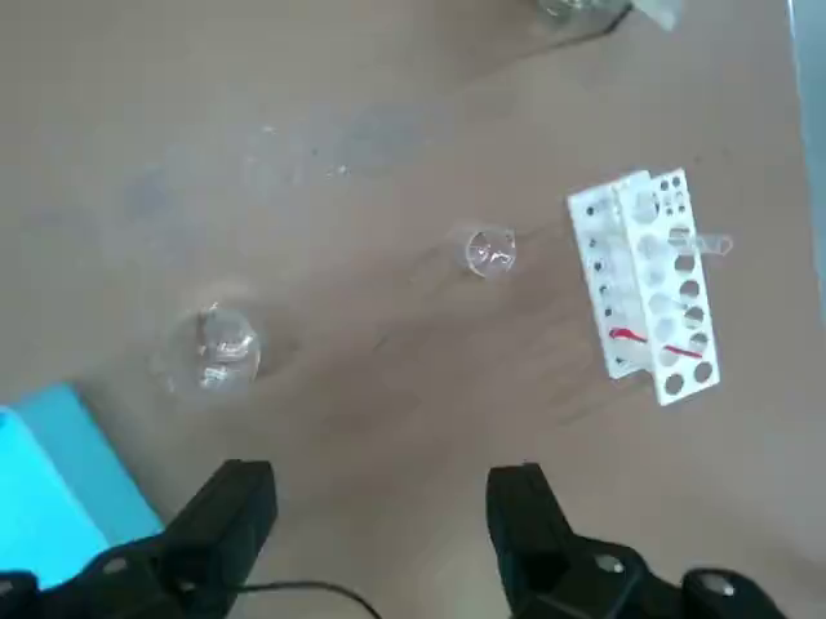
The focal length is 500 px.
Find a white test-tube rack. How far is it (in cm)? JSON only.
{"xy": [647, 284], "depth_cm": 47.2}
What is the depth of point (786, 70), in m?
0.568
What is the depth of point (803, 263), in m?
0.623
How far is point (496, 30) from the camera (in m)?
0.491
